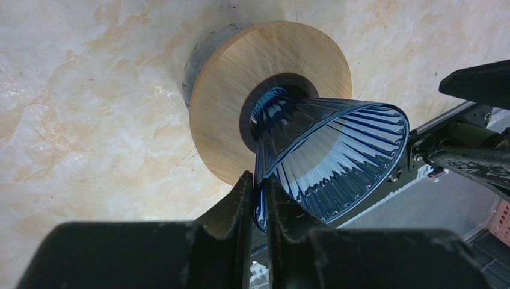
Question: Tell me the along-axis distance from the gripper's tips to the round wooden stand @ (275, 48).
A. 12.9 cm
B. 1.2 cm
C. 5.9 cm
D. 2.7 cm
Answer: C

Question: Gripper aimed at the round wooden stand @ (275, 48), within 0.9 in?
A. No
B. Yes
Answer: A

